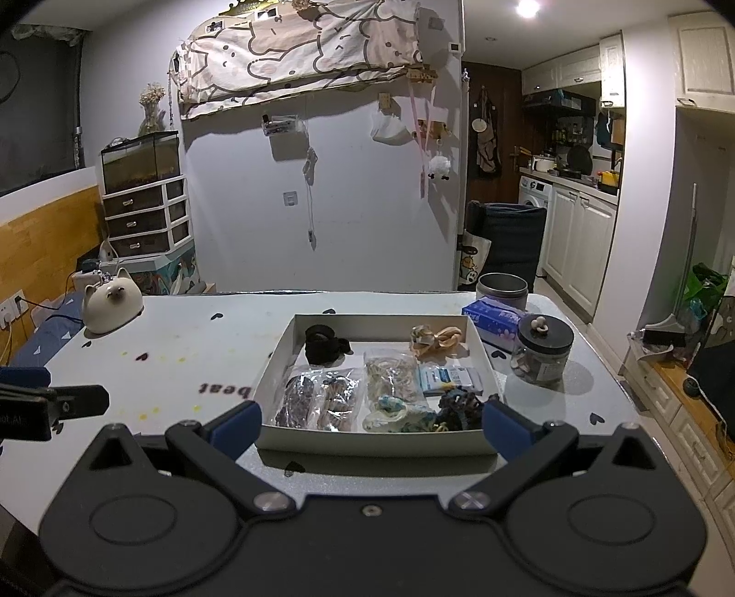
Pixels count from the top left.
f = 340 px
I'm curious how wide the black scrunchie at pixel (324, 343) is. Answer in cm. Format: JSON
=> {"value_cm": 7.9}
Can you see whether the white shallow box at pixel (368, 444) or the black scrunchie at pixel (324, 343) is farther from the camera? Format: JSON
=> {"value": "black scrunchie"}
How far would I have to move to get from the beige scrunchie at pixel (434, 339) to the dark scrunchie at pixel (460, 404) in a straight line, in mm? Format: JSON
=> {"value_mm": 198}
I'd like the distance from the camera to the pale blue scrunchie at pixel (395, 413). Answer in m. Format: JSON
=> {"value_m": 0.417}
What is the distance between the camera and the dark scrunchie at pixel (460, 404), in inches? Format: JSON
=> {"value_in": 15.9}
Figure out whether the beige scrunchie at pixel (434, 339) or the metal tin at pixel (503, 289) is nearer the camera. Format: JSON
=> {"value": "beige scrunchie"}
